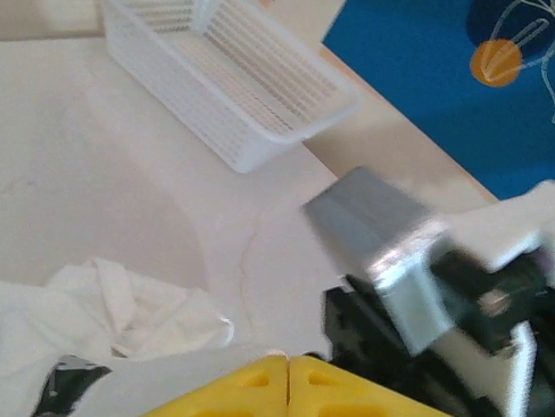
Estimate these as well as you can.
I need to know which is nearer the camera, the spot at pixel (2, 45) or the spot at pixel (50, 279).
Going with the spot at pixel (50, 279).

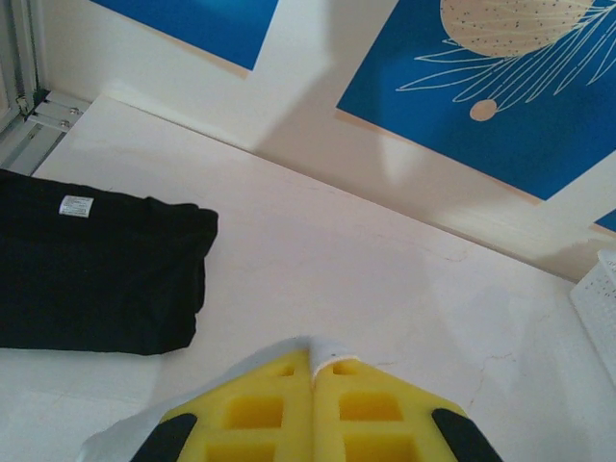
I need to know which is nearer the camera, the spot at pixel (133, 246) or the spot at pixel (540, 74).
Going with the spot at pixel (133, 246).

